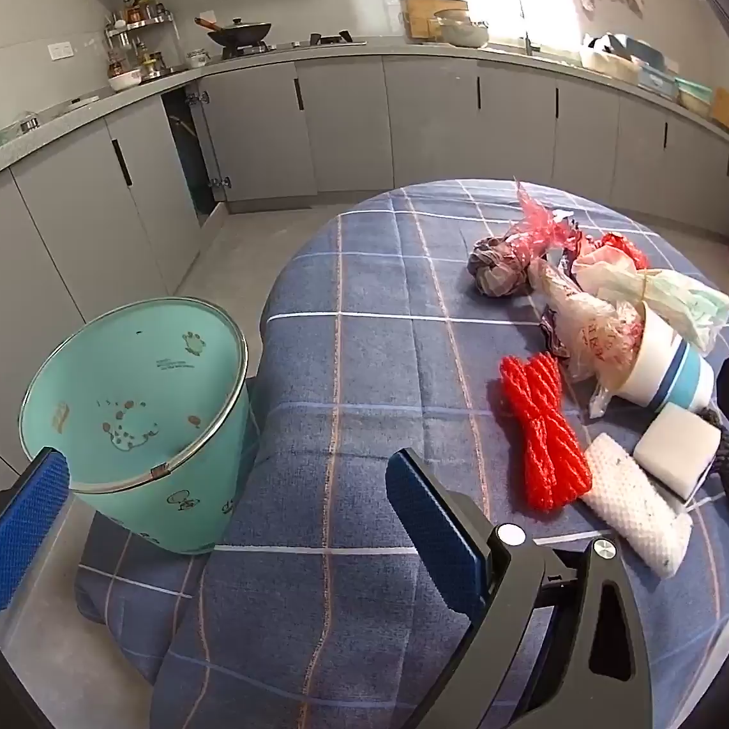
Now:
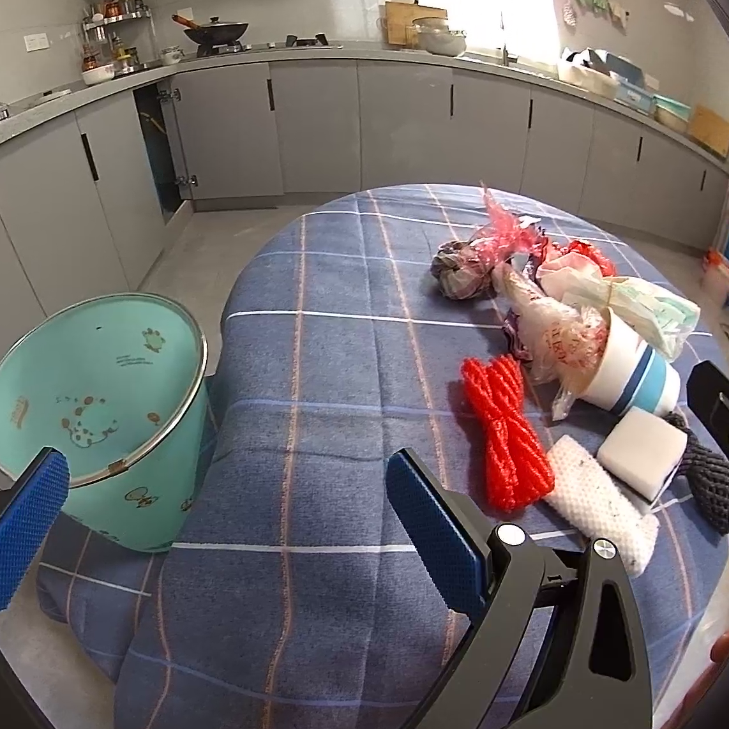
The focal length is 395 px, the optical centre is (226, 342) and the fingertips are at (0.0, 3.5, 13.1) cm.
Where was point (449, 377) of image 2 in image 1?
[488, 376]
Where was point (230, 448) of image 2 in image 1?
[272, 451]
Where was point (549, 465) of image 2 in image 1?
[587, 463]
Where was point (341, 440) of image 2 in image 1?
[383, 442]
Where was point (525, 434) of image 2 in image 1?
[563, 433]
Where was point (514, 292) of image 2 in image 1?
[550, 288]
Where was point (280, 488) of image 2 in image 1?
[322, 490]
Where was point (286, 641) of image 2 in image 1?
[325, 642]
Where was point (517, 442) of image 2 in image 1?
[555, 440]
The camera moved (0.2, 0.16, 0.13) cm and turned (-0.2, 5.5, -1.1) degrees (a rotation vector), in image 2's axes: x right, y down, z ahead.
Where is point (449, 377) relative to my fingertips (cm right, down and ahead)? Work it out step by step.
In image 1: (488, 376)
Lens distortion: too large to triangulate
Depth by eye ≈ 24.1 cm
Right of the camera ≈ 15.4 cm
Down from the camera ≈ 2.4 cm
From the fingertips = (right, down, depth) - fingertips = (15.4, 2.4, 24.1) - (0.0, 3.5, 13.1) = (15.4, -1.1, 11.0) cm
Between the fingers? no
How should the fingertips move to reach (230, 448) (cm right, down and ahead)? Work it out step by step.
In image 1: (272, 451)
Lens distortion: small
Corrected for the turn = (272, 451) rotated by (0.2, -5.5, 1.1) degrees = (232, 449)
Parallax in x = 232 - 230 = 2 px, too small to triangulate
Depth by eye ≈ 22.7 cm
Right of the camera = (x - centre x) × depth / focal length = (230 - 226) × 22.7 / 395 = 0.2 cm
Down from the camera = (y - centre y) × depth / focal length = (448 - 342) × 22.7 / 395 = 6.1 cm
From the fingertips = (right, down, depth) - fingertips = (0.2, 6.1, 22.7) - (0.0, 3.5, 13.1) = (0.2, 2.6, 9.6) cm
Between the fingers? no
